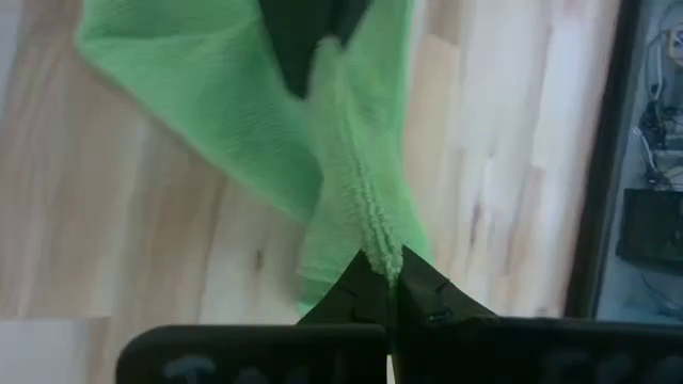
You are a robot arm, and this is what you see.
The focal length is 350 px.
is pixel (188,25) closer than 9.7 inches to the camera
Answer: yes
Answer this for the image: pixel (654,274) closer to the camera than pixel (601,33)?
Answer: no
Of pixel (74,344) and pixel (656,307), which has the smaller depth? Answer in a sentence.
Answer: Pixel (74,344) is the nearer one.
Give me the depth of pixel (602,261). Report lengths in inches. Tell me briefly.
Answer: Estimated at 12.5 inches.
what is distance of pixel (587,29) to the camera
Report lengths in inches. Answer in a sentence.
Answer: It's roughly 11.9 inches from the lens.
